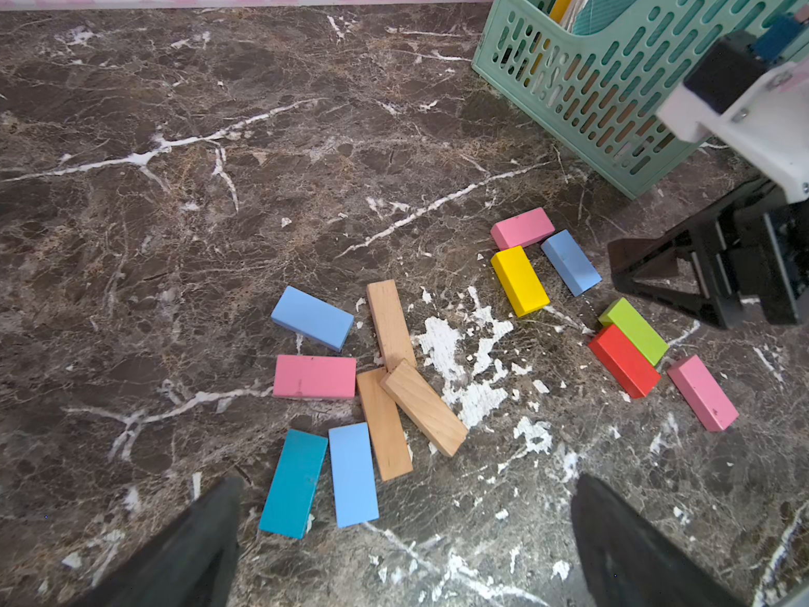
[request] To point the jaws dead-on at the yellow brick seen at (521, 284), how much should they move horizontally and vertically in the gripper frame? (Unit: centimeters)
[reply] Aligning the claw with the yellow brick seen at (521, 284) in the gripper's own frame takes 10.6 cm to the right and 5.0 cm down.
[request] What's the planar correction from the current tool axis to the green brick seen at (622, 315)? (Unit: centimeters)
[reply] The sideways and vertical offset from the gripper's axis to the green brick seen at (622, 315) is 20.7 cm to the right and 7.8 cm down.
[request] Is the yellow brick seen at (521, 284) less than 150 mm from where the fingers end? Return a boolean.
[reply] False
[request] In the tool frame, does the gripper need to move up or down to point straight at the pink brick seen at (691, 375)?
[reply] In the gripper frame, pointing straight at the pink brick seen at (691, 375) requires the gripper to move down.
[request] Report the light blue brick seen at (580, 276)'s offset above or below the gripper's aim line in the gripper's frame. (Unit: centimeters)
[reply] The TCP, moving up or down in gripper coordinates to center on the light blue brick seen at (580, 276), needs to go 4.9 cm down.
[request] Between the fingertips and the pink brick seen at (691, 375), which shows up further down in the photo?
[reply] The fingertips are further down in the photo.
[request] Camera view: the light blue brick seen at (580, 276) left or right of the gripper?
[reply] Hmm, right.
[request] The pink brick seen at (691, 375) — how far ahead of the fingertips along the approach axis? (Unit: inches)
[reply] Something like 7.8 in.
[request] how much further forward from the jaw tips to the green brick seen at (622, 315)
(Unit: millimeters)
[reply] 230 mm forward.
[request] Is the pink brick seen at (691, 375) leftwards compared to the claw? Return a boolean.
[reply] False
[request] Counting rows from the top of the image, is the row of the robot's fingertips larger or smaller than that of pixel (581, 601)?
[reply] The row number is smaller for the robot's fingertips.
